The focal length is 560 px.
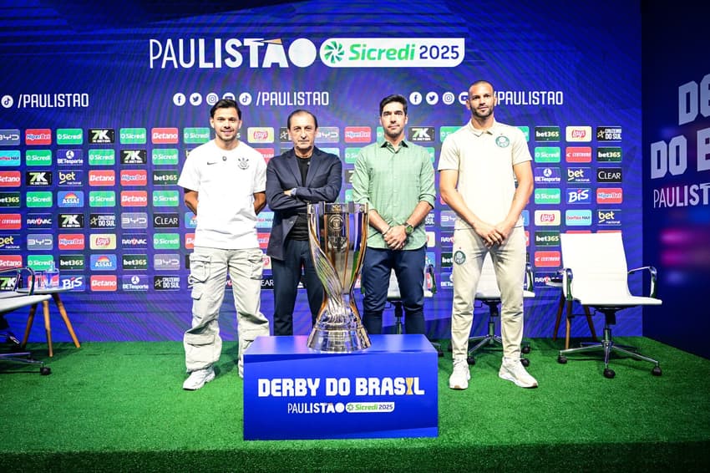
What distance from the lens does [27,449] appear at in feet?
7.31

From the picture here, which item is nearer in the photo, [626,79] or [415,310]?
[415,310]

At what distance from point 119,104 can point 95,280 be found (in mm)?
1515

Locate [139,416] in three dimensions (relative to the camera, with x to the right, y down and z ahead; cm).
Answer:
(-104, 87, 268)

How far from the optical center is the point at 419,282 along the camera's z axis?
3221 mm

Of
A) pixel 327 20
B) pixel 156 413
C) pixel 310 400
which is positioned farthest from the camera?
pixel 327 20

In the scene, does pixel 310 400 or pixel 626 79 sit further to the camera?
pixel 626 79

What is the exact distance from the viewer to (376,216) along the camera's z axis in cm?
316

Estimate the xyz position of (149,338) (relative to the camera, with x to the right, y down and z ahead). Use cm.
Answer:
(-176, 88, 478)

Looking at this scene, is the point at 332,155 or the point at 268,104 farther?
the point at 268,104

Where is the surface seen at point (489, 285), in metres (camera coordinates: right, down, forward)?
(1.03, 0.37, 4.27)

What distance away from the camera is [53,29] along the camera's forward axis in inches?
187

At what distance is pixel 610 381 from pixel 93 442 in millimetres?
2792

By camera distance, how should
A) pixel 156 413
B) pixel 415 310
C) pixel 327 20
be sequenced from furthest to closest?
pixel 327 20 → pixel 415 310 → pixel 156 413

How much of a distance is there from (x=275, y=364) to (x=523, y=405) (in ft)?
4.48

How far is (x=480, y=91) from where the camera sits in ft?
9.95

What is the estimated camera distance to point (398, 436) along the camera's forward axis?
88.0 inches

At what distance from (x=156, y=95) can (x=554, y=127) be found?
3.43 metres

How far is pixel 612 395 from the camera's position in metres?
2.99

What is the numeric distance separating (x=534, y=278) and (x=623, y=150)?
4.51 ft

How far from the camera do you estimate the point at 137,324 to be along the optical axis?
4785 mm

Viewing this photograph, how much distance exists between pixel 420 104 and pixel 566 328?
7.16 ft

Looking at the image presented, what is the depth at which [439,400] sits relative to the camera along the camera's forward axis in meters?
2.86
